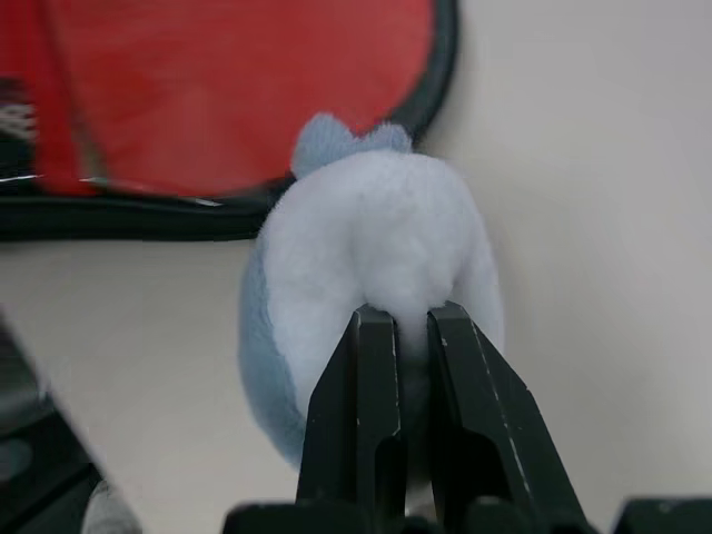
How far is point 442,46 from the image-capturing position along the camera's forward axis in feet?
0.620

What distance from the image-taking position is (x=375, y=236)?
0.091 meters

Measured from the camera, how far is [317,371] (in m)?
0.093

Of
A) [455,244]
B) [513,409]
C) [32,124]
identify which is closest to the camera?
[513,409]

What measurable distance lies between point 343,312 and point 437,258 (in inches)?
0.89

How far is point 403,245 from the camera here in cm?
8.9

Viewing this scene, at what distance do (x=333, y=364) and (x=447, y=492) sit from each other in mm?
26

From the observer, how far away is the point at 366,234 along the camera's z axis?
0.303ft

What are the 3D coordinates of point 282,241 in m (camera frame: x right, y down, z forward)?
(-0.015, -0.006, 0.099)

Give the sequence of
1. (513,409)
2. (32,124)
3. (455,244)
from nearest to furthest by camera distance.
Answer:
1. (513,409)
2. (455,244)
3. (32,124)

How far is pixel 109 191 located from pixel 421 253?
120 millimetres

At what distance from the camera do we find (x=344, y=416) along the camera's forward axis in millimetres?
64

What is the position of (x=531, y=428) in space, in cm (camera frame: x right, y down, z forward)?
(2.6, 2.3, 6.2)

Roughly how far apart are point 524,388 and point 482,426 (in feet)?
0.041

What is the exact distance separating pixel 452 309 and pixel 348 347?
2.3 cm

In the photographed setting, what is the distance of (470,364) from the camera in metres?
0.071

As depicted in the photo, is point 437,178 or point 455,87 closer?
point 437,178

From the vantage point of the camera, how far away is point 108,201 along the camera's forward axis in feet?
0.502

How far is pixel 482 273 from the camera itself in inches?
3.91

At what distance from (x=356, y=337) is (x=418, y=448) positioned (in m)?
0.023

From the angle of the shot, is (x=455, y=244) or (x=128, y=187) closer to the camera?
(x=455, y=244)

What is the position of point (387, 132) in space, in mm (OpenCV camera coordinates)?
(11, -37, 122)
